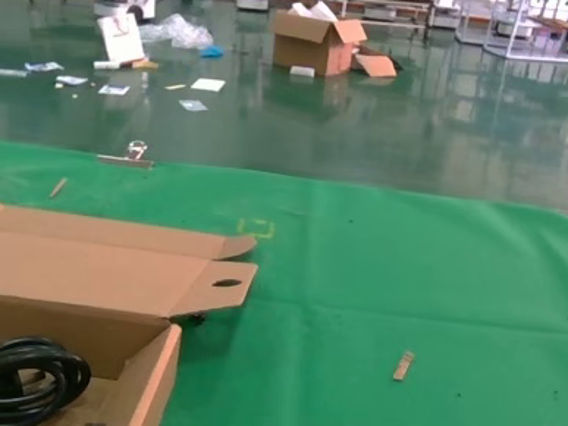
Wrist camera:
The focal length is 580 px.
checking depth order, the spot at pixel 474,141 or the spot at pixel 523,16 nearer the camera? the spot at pixel 474,141
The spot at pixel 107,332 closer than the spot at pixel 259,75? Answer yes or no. yes
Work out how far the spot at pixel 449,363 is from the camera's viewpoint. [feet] 1.5 feet
